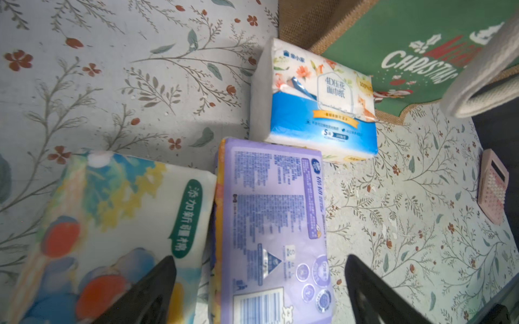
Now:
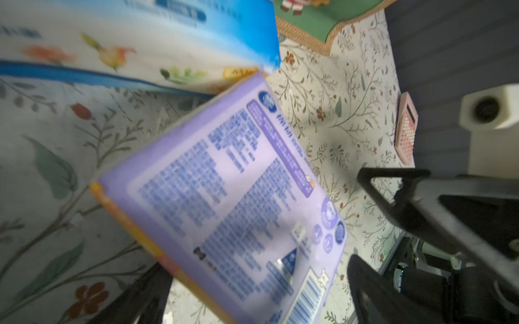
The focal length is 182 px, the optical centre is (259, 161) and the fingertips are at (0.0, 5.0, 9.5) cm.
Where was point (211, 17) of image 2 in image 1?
[350, 137]
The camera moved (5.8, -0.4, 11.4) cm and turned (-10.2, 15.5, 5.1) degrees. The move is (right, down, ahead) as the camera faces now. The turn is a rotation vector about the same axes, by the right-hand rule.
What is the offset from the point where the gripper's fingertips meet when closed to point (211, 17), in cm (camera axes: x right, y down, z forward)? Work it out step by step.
Same point in image 1: (350, 137)
Lens distortion: small
Without the rotation = (350, 137) rotated by (10.2, -15.5, -5.1) degrees = (293, 101)
Parallax in y = 101 − 17 = 84 px
Pixels from centre = 101 − 161 = -60 px
Depth = (focal length × move down − pixels from centre × move ahead) / parallax = (182 × (-0.4) − (-60) × 11.4) / 84 = (-72.8 − (-684)) / 84 = 611.2 / 84 = 7.3 cm
Right of the camera ≈ -1.9 cm
Down from the camera ≈ -5.4 cm
Offset = (right, down, depth) − fingertips = (-1.9, -5.4, 7.3) − (0.0, 5.0, 9.5) = (-1.9, -10.4, -2.2) cm
Between the fingers? no
